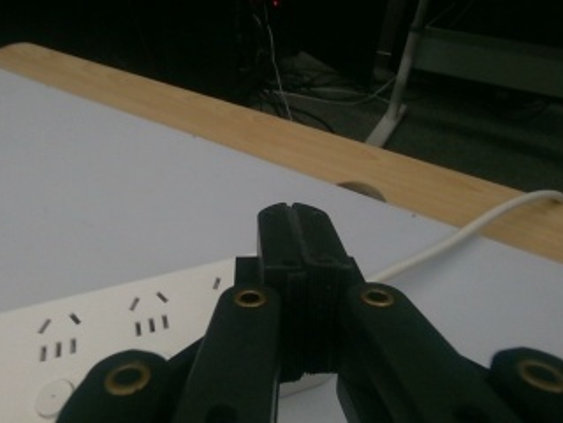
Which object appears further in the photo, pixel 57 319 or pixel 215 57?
pixel 215 57

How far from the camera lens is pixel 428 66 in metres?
1.562

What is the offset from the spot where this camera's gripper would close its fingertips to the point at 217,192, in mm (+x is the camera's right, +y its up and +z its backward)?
(-49, 21, -182)

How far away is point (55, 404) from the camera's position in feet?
0.483

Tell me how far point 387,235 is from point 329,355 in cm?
20.5

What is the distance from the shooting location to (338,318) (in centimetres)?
7.7

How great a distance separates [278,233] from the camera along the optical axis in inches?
3.61

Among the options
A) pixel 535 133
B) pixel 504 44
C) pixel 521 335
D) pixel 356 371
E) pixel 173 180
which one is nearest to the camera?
pixel 356 371

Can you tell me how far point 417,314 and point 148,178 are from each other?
0.894ft

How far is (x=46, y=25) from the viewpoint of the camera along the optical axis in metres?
1.216

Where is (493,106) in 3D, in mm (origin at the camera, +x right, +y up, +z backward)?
(1013, 504, -1926)

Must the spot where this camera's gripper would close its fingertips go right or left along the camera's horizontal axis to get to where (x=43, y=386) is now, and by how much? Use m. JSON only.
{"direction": "left", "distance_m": 0.099}

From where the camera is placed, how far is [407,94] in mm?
1965

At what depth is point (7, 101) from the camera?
1.246ft

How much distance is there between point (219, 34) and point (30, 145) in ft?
4.323

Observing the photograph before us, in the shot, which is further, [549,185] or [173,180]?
[549,185]

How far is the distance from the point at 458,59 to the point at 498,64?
0.136 metres

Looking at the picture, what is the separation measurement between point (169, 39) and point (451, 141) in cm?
121.8

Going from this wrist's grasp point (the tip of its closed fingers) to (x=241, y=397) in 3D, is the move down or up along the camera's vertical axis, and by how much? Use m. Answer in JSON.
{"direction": "down", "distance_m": 0.018}

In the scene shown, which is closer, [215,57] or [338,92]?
[215,57]

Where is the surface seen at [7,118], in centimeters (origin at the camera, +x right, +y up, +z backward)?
(-27.2, 9.2, -35.5)

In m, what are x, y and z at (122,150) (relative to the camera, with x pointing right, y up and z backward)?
(-0.142, 0.054, -0.328)

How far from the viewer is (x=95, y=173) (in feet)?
0.994

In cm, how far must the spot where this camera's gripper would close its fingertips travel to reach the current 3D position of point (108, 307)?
11.6

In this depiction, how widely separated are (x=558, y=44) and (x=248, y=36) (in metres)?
1.302

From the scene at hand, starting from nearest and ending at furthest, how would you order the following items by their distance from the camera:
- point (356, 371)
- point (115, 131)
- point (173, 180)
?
point (356, 371) → point (173, 180) → point (115, 131)

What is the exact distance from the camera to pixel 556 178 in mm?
1531
